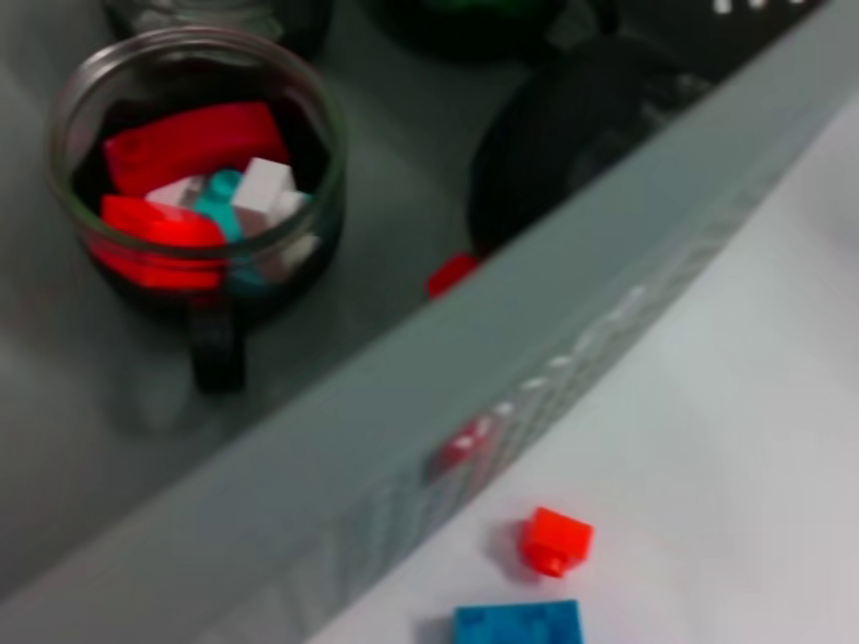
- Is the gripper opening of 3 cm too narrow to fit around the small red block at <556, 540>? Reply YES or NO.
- NO.
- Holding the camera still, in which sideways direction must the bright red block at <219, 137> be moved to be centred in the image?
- Right.
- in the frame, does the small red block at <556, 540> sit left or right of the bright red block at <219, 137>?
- Right.
